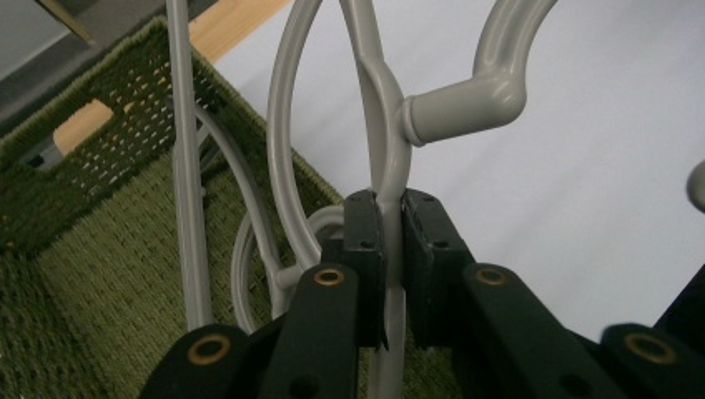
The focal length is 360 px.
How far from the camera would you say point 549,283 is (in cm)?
31.4

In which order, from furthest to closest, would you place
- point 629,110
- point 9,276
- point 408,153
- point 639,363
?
point 629,110 > point 9,276 > point 408,153 > point 639,363

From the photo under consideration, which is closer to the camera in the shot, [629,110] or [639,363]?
[639,363]

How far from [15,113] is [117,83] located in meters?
1.226

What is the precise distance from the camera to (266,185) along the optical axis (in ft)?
1.156

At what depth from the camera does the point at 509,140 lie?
35.8 centimetres

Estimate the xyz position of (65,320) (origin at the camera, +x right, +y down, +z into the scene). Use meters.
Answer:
(-0.267, 0.112, 0.333)

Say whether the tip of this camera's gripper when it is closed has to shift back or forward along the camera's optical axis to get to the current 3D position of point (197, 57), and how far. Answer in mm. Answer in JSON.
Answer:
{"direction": "forward", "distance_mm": 165}

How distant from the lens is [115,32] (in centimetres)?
123.3

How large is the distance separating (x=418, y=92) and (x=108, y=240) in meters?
0.348

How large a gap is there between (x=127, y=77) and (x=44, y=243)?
0.639 ft

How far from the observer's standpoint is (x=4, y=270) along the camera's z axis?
1.026ft

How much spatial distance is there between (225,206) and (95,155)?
0.425 feet

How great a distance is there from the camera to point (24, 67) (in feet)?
3.810

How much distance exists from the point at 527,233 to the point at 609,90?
0.589 ft

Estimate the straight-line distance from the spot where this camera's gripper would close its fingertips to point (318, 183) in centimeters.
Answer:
12.6

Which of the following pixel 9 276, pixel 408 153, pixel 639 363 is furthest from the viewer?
pixel 9 276

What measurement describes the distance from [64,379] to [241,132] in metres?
0.255

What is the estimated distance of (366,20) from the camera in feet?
0.310

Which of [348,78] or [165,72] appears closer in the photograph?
[165,72]

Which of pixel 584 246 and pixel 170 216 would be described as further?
pixel 170 216

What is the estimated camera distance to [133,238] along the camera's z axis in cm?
35.2

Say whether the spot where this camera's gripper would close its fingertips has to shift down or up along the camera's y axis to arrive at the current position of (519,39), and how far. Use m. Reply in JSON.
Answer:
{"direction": "up", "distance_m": 0.044}

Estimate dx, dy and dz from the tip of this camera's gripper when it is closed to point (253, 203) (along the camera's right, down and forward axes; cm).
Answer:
(-8.6, -0.4, 16.4)

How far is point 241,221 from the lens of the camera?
0.325m

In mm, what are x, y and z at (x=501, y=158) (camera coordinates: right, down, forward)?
(145, -40, 353)

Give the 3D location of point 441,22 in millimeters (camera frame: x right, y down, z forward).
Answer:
(101, -202, 409)
